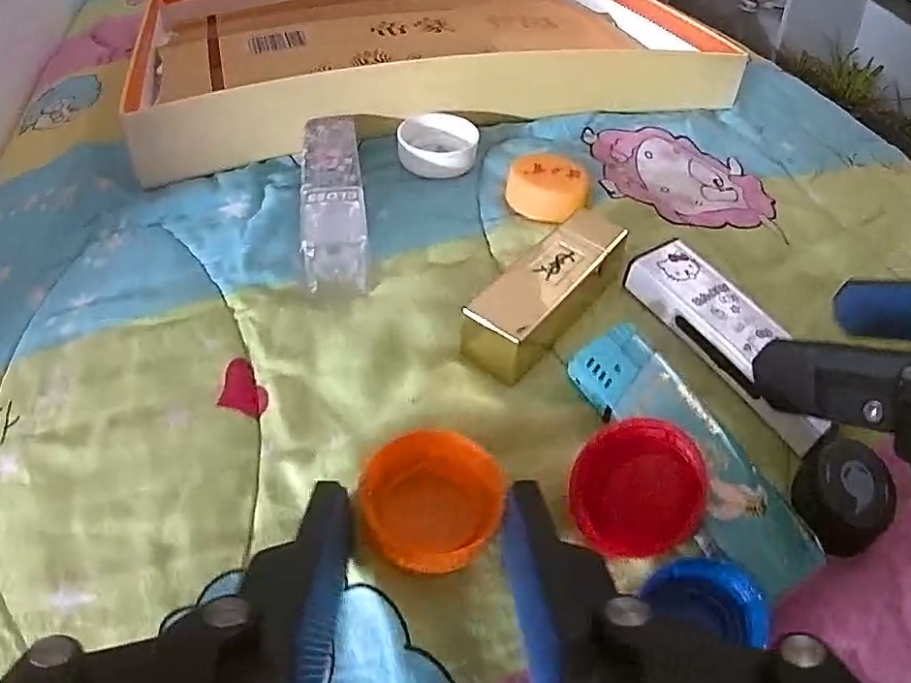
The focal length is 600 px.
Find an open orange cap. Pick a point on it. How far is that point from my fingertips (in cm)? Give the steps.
Where the fingertips would meet: pixel (427, 499), depth ≈ 13.1 cm
Open orange cap: pixel (432, 502), depth ≈ 12.2 cm
Forward = object depth − fingertip depth = 12.2 − 13.1 = -0.9 cm
Right of the fingertips ≈ 0.1 cm
Down from the fingertips ≈ -0.2 cm
Straight-line distance = √(forward² + right² + down²) = √((-0.9)² + 0.1² + (-0.2)²) = 0.9 cm
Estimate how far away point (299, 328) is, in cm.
16.2
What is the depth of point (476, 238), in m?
0.19
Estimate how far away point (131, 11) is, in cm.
40.3
